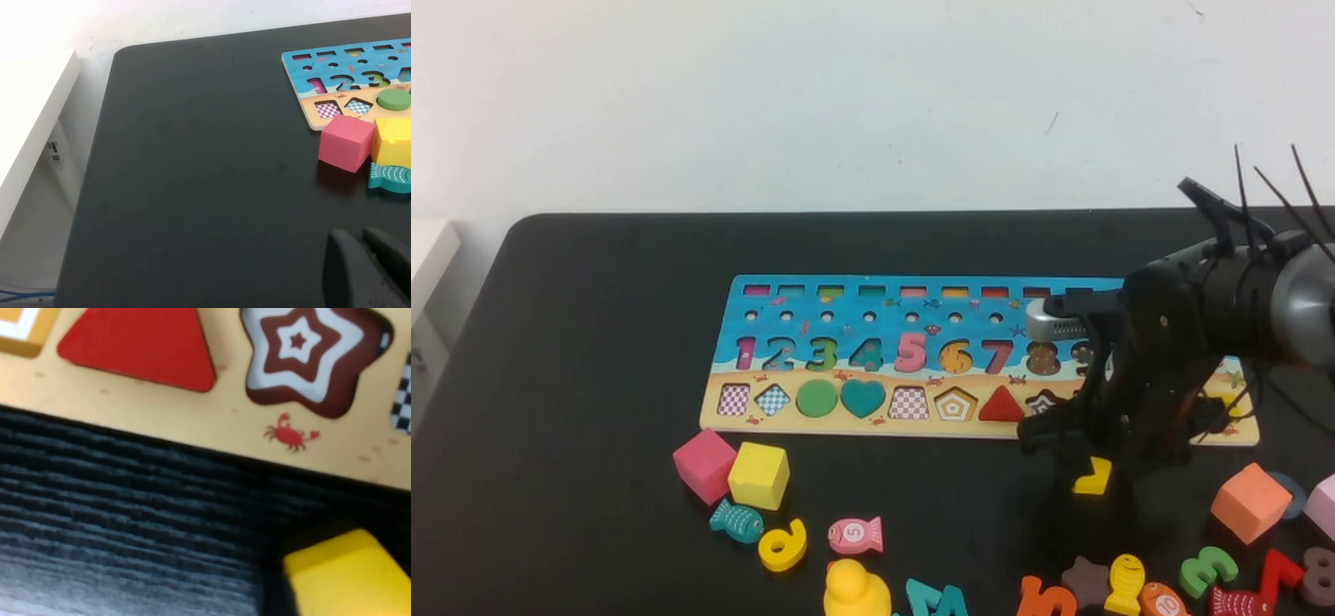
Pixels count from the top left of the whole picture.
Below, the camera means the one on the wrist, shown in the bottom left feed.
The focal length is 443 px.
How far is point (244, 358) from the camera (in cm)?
10.3
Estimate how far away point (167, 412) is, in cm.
10.7
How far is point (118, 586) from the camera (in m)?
0.124
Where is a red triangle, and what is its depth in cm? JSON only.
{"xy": [135, 341], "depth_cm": 9.9}
